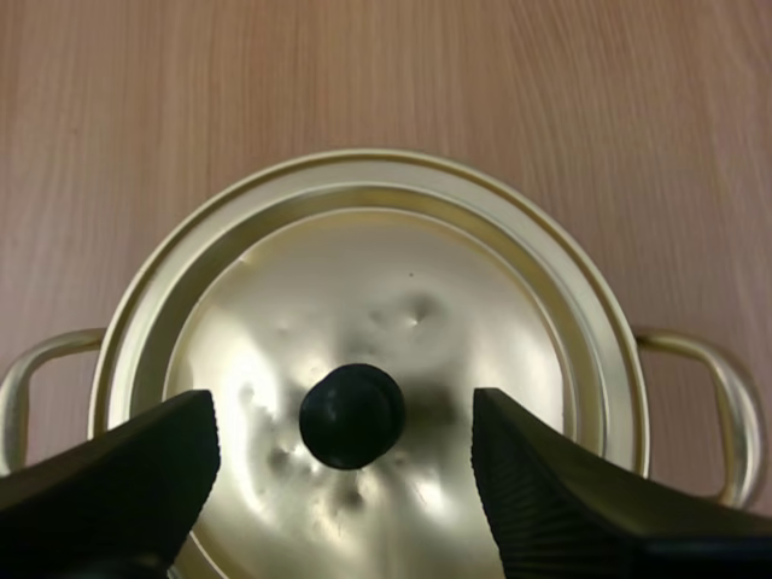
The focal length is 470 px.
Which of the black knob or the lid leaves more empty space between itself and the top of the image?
the black knob
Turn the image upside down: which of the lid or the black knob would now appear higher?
the black knob
